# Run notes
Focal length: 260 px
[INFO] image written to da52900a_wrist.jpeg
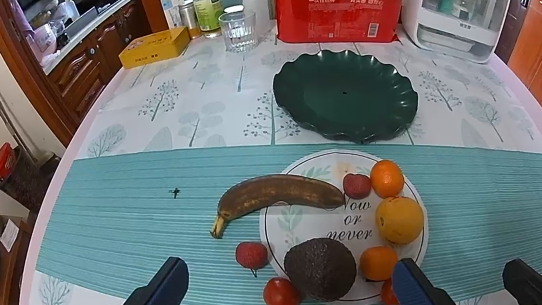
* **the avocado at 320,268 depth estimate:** 22 cm
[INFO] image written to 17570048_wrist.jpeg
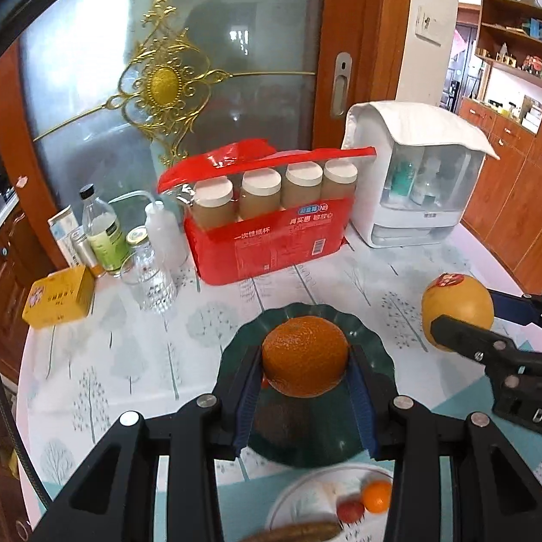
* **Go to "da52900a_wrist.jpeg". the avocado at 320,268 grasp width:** 6 cm
